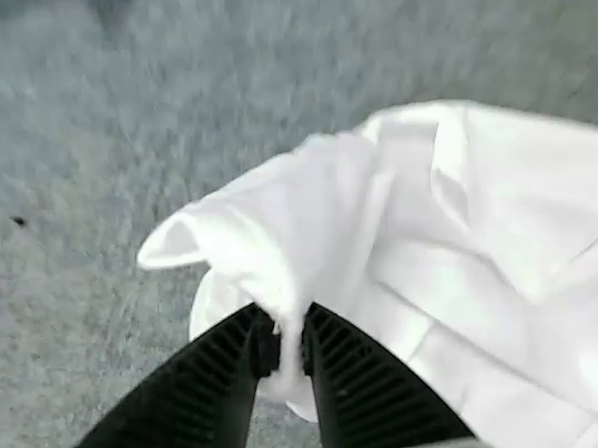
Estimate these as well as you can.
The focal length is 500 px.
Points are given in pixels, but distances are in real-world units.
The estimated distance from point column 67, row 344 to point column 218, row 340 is 189mm.
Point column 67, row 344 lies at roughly 266mm from the camera.
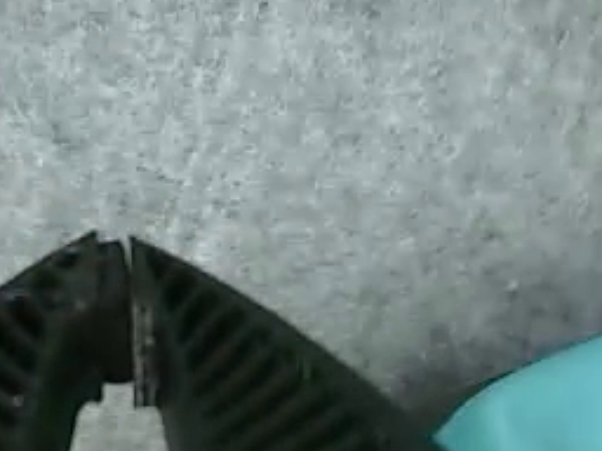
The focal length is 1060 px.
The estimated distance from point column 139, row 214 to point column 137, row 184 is 8mm.
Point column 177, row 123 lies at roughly 237mm from the camera.
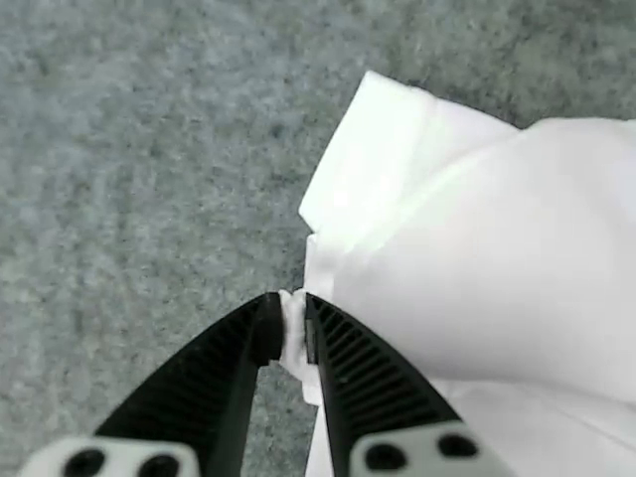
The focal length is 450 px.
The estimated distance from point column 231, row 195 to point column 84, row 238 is 44mm.
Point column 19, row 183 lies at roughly 129mm from the camera.
